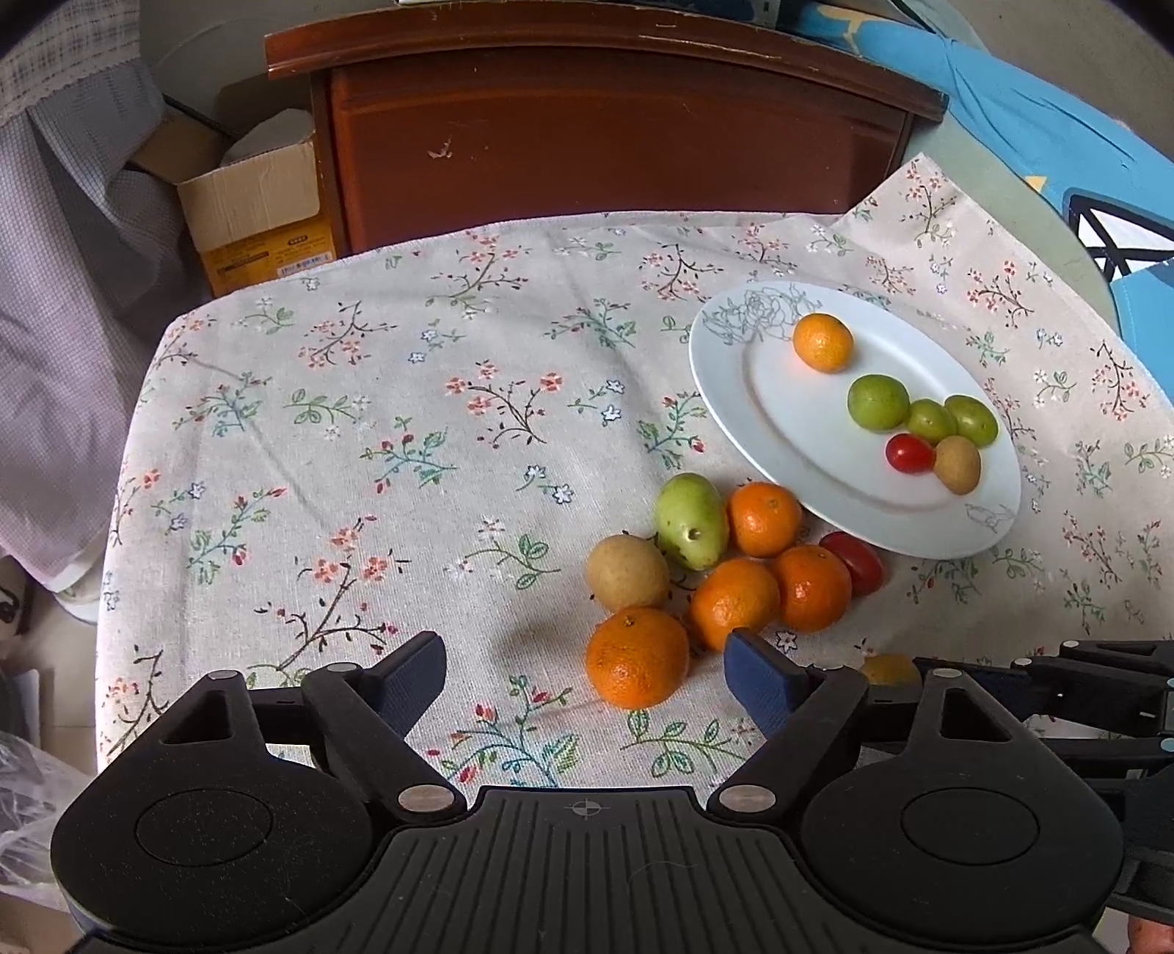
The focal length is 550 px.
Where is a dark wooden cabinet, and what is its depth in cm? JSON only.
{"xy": [602, 139], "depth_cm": 28.9}
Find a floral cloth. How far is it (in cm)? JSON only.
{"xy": [440, 411], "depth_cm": 23.8}
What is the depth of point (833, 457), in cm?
23.6
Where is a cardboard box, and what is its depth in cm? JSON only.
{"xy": [257, 205], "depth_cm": 33.2}
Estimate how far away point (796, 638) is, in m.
0.187
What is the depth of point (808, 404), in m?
0.256
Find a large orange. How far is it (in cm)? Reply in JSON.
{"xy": [637, 656], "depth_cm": 15.4}
